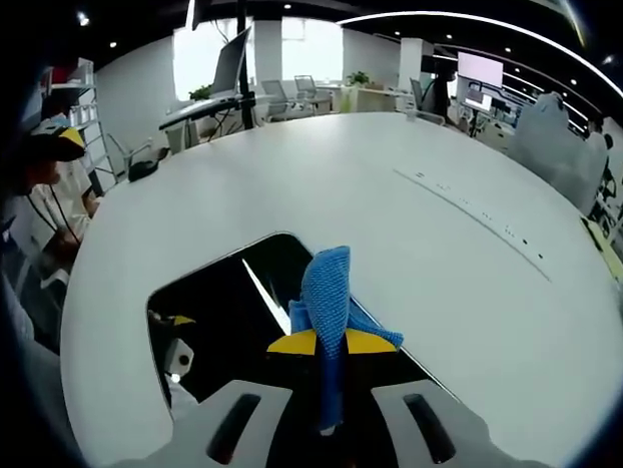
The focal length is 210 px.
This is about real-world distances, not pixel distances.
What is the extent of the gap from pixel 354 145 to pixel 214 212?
30.7cm

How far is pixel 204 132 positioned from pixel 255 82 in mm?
1498

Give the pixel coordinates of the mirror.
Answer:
(228, 312)

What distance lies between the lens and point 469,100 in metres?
1.701

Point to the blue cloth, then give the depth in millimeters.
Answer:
(327, 292), 110 millimeters

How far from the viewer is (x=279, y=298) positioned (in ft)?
0.492

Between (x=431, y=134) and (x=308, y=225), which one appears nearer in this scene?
(x=308, y=225)

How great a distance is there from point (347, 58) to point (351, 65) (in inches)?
8.57

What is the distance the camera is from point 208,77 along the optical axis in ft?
9.420

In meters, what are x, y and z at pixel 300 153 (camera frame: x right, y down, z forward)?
(-0.021, -0.150, 0.376)

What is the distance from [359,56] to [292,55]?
1.742 meters

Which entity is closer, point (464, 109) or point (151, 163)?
point (151, 163)

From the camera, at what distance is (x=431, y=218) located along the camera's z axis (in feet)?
0.721

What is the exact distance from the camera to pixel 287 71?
3551 mm

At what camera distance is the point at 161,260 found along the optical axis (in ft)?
0.615

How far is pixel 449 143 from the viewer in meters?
0.482

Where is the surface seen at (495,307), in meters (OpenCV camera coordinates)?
(0.163, 0.065, 0.126)

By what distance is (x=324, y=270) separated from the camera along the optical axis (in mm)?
119

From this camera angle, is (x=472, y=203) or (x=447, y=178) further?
(x=447, y=178)
